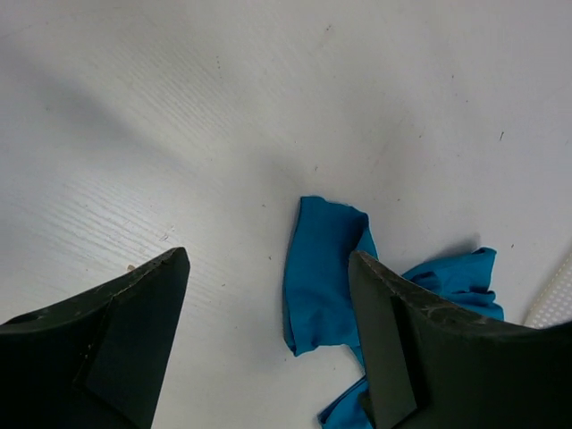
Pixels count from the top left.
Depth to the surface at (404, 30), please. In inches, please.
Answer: 10.8 inches.
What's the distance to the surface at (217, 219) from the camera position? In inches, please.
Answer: 9.9 inches.
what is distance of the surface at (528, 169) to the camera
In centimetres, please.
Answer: 45.9 centimetres.
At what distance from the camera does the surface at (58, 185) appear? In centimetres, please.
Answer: 19.2 centimetres.
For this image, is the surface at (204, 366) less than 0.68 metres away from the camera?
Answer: Yes.
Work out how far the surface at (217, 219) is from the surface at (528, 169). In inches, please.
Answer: 17.0 inches.
